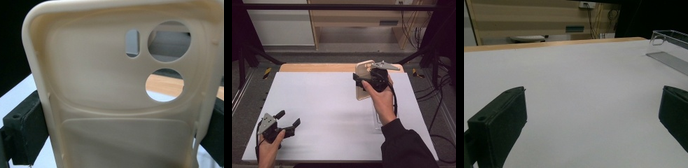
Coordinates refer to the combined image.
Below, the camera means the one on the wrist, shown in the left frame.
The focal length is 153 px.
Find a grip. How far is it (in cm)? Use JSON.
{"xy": [124, 92], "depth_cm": 7.4}
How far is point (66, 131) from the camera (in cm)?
8.4
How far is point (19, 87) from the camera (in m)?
0.520
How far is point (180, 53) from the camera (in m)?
1.573
